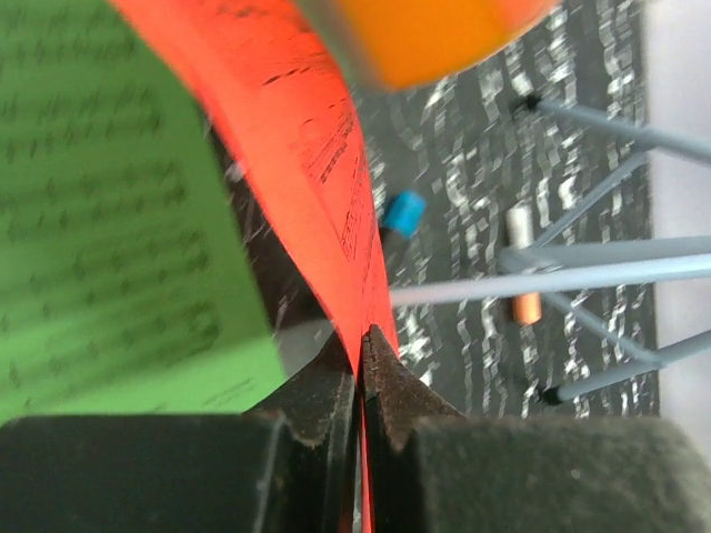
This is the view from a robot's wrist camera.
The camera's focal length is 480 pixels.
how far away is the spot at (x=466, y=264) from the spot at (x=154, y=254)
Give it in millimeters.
I'd say 275 mm.
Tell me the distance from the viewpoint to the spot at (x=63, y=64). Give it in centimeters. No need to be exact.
The depth is 26 cm.
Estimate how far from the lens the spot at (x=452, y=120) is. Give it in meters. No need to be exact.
Around 0.44 m.
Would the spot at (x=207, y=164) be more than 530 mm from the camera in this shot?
No.
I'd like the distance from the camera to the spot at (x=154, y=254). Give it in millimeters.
It's about 283 mm away.
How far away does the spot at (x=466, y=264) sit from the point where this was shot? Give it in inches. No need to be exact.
The camera is 18 in from the spot at (x=466, y=264).
